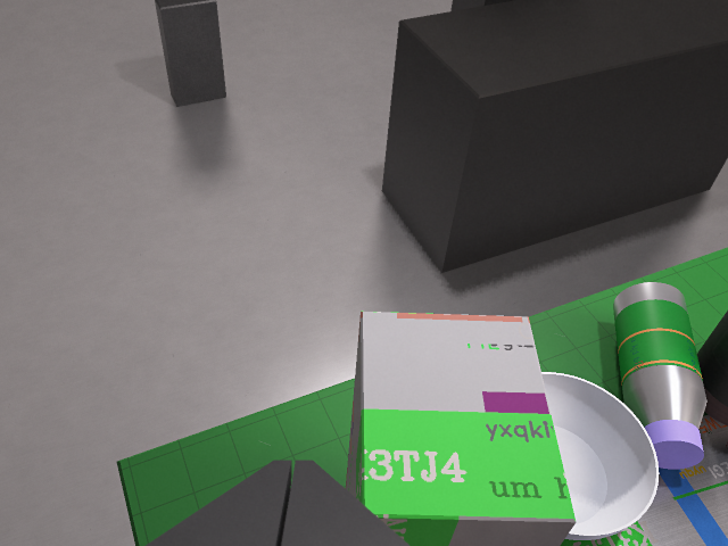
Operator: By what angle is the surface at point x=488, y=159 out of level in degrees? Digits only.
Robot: 90
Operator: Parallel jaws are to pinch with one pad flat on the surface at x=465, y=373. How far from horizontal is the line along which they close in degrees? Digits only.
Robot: 90
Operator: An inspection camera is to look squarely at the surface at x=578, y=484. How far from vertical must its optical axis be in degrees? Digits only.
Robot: 0
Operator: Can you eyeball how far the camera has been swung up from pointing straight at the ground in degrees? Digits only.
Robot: 44
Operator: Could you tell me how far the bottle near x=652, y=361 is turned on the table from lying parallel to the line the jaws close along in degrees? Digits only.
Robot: 79
